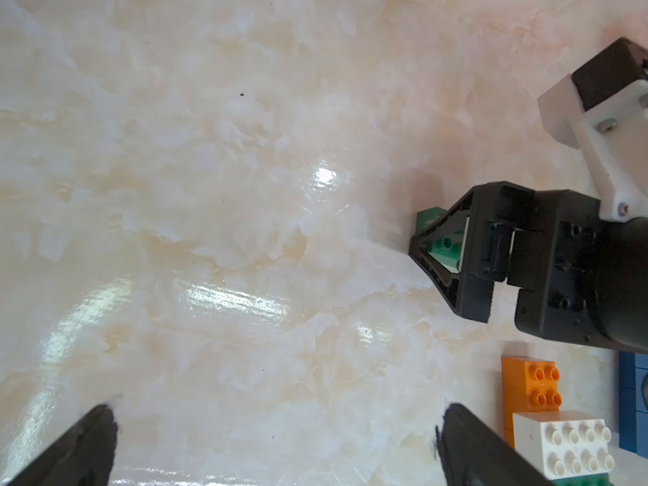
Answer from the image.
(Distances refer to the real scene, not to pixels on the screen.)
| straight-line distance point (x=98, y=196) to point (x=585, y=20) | 51.6 cm |
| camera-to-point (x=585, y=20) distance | 40.8 cm |
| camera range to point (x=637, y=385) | 32.8 cm |
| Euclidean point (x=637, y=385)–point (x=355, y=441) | 26.1 cm |
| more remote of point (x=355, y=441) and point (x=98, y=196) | Point (x=355, y=441) |
